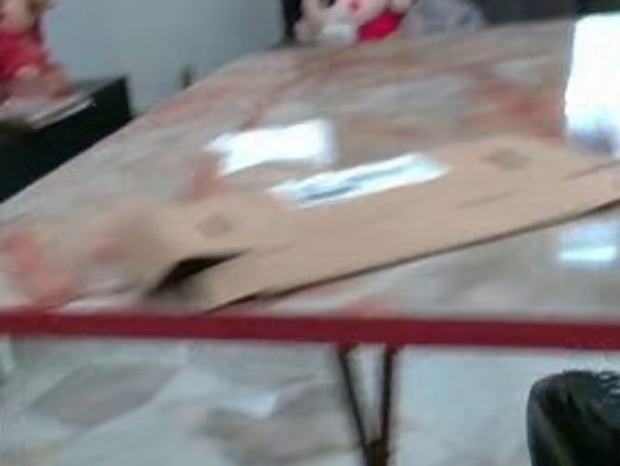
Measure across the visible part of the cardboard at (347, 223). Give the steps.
True size ≈ 28.3 cm
Endpoints: (130, 269), (609, 169)
Size in pixels = √((609 - 130)² + (269 - 169)²) = 489 px
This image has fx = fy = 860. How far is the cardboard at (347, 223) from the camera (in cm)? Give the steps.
Distance from the camera = focal length × true size / size in pixels = 860 × 28.3 / 489 = 49.8 cm
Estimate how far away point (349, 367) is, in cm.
81.6
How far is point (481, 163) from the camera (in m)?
0.540
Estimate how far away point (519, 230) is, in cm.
45.4
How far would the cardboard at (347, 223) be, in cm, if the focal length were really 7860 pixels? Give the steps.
Distance from the camera = focal length × true size / size in pixels = 7860 × 28.3 / 489 = 454.9 cm
